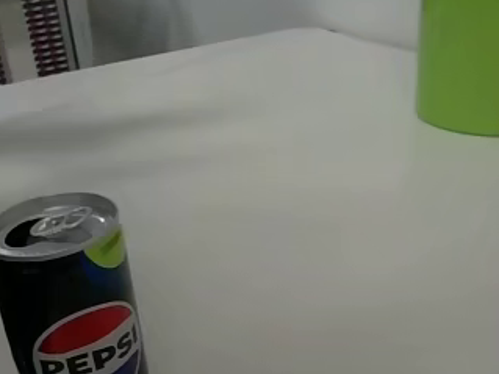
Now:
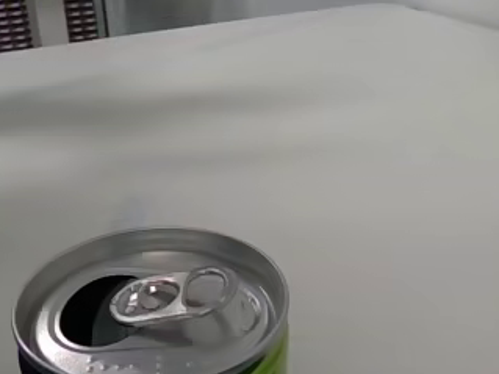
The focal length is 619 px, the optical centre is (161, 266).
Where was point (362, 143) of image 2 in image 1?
[262, 147]
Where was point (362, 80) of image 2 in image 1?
[273, 97]
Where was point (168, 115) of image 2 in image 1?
[113, 135]
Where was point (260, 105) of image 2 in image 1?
[188, 122]
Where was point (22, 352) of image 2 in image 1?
out of view
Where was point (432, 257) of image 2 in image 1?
[295, 224]
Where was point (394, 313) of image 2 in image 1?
[260, 262]
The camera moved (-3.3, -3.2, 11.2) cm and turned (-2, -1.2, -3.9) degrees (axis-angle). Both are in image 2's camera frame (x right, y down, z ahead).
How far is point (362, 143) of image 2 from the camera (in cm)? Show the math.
In image 1: (262, 147)
Lens distortion: small
Corrected for the turn = (262, 147) rotated by (2, 1.2, 3.9) degrees = (285, 132)
Disparity in x = 285 - 362 = -77 px
Pixels from centre = 285 - 161 = 124 px
Depth = (focal length * move right - pixels from centre * move ahead) / disparity = (619 * (-3.3) - 124 * 11.2) / (-77) = (-2042.7 - 1388.8) / (-77) = -3431.5 / (-77) = 44.6 cm
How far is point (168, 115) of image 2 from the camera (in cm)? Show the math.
In image 1: (113, 135)
Lens distortion: small
Corrected for the turn = (113, 135) rotated by (2, 1.2, 3.9) degrees = (135, 110)
Disparity in x = 135 - 168 = -33 px
Pixels from centre = 135 - 161 = -26 px
Depth = (focal length * move right - pixels from centre * move ahead) / disparity = (619 * (-3.3) - (-26) * 11.2) / (-33) = (-2042.7 - (-291.2)) / (-33) = -1751.5 / (-33) = 53.1 cm
